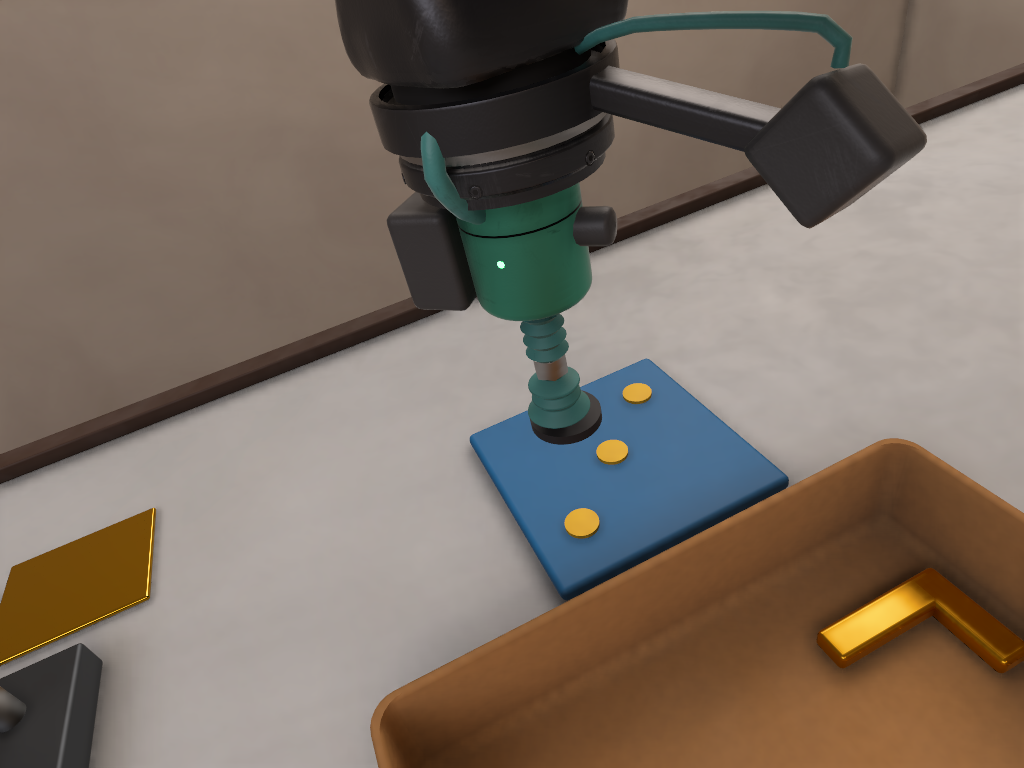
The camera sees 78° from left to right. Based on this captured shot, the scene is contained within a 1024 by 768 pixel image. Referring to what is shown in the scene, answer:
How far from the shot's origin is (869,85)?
0.428 feet

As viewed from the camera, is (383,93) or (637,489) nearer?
(383,93)

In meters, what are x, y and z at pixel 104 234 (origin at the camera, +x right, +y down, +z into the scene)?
(-0.900, -0.330, 1.394)

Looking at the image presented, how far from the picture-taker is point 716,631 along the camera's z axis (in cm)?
24.5

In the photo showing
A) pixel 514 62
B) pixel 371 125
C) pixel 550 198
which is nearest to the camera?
pixel 514 62

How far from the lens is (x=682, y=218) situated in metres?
0.534

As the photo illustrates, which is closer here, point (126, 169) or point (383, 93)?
point (383, 93)

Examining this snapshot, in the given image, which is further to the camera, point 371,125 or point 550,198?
point 371,125

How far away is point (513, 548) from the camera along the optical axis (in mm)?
300

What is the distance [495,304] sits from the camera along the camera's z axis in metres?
0.204

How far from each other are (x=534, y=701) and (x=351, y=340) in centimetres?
31.0

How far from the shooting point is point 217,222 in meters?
1.472

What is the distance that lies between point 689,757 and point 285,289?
5.192ft

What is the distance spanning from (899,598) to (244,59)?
4.969 feet

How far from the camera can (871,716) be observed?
0.694 ft

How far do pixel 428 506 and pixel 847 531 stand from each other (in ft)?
0.644

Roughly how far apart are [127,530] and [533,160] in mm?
331

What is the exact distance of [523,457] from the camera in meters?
0.335

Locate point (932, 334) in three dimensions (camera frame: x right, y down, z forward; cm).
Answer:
(23.9, -2.8, 35.9)

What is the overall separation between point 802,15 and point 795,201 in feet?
0.117

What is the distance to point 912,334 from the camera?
36.3cm

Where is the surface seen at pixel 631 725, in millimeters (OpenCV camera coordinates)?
(42, 121, 224)

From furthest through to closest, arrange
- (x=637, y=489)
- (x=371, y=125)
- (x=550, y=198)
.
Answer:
(x=371, y=125) > (x=637, y=489) > (x=550, y=198)
